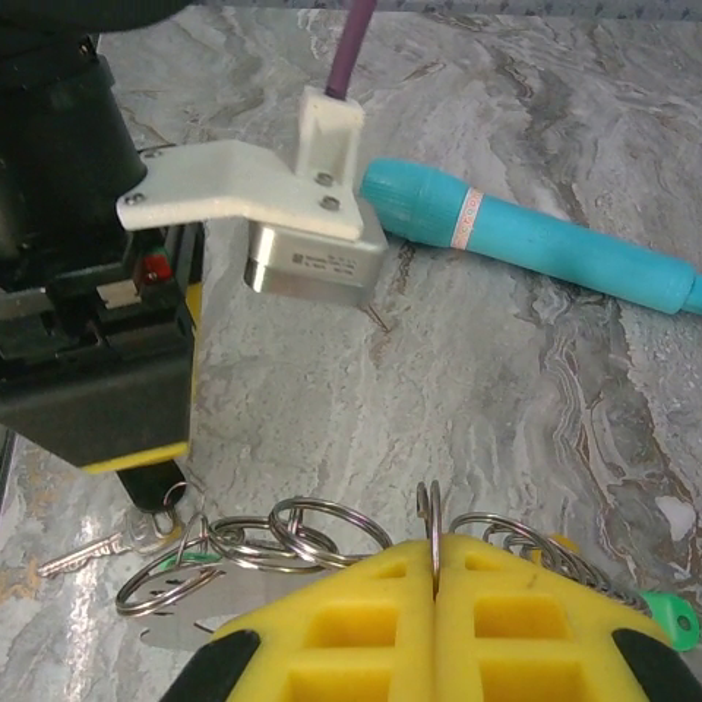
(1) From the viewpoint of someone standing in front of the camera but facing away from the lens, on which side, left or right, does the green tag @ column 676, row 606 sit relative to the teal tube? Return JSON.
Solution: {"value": "right"}
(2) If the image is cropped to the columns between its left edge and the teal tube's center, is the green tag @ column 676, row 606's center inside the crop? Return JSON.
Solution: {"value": "no"}
